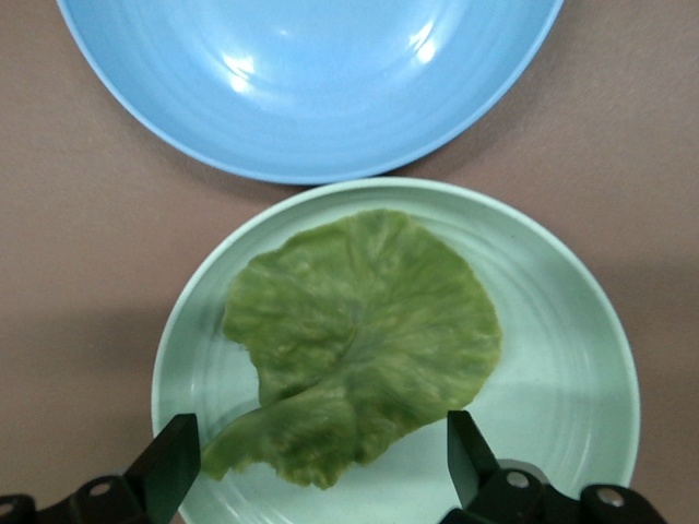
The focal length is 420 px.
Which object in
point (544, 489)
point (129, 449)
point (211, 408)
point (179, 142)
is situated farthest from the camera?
point (129, 449)

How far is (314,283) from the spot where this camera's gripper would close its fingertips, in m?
0.055

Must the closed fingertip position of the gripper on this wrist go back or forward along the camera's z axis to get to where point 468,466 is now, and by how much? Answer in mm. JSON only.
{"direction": "back", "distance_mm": 42}

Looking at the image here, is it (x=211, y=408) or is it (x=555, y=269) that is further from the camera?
(x=211, y=408)

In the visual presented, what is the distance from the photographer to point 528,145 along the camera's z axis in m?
0.181

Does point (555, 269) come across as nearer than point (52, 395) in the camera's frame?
Yes

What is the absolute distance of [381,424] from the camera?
0.602ft

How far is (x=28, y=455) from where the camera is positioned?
0.716ft

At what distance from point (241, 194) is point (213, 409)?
9.8cm

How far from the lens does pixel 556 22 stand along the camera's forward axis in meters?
0.175

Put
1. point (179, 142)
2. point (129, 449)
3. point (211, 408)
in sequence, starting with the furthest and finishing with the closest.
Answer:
point (129, 449) > point (211, 408) > point (179, 142)

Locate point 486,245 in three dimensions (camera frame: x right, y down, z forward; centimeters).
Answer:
(5.5, -0.8, 17.1)

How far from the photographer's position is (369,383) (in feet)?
0.600

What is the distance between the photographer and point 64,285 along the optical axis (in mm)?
205

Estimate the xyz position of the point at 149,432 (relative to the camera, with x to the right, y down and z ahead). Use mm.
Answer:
(-102, 85, 211)

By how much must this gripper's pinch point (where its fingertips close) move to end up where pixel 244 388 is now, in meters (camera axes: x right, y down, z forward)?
(-0.038, -0.003, 0.027)

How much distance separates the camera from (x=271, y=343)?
0.608ft

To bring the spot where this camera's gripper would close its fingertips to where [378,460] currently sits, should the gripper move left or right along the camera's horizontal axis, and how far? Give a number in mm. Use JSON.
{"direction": "right", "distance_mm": 23}

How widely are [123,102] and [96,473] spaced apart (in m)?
0.185

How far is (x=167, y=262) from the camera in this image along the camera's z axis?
0.654ft

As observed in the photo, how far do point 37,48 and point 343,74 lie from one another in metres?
0.142

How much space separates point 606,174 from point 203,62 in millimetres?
179

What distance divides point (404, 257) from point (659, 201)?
0.371ft

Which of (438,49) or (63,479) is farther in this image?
(63,479)

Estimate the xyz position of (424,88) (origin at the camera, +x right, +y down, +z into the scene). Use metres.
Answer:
(0.029, -0.071, 0.171)

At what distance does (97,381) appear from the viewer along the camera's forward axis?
210 millimetres

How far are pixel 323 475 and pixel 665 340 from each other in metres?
0.163
